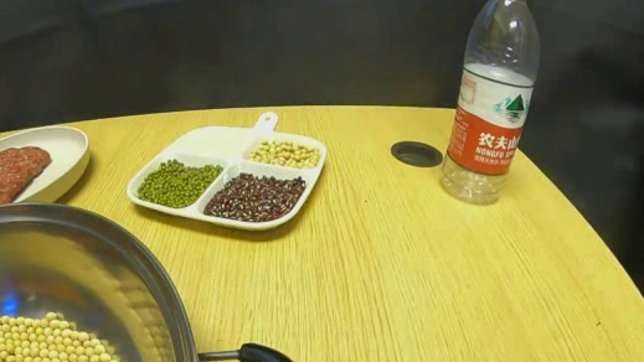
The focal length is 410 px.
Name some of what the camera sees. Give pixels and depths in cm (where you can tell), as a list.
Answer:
- clear plastic bottle [491, 91]
- white tray [225, 146]: 39.9 cm

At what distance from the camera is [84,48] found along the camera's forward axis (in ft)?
1.543

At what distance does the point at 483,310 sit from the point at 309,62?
421 millimetres

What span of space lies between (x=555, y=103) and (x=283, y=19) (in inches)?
17.77

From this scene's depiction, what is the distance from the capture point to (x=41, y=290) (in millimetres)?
195

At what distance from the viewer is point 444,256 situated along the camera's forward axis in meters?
0.289

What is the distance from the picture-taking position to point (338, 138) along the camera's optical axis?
1.514 feet

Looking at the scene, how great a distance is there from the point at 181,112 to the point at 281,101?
141 millimetres

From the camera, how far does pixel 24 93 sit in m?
0.482

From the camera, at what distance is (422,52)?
53.7 cm

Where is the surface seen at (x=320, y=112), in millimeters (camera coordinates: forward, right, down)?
(533, 1, -106)

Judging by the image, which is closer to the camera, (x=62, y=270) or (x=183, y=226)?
(x=62, y=270)

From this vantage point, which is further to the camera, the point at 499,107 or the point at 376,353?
the point at 499,107

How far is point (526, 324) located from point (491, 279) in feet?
0.158

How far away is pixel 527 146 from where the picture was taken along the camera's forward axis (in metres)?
0.614

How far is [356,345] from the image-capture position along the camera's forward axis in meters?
0.215

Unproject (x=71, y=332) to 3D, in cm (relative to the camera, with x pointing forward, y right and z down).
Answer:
(18.7, -14.8, 10.2)

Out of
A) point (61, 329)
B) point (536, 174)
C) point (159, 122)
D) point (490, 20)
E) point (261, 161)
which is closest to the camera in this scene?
point (61, 329)
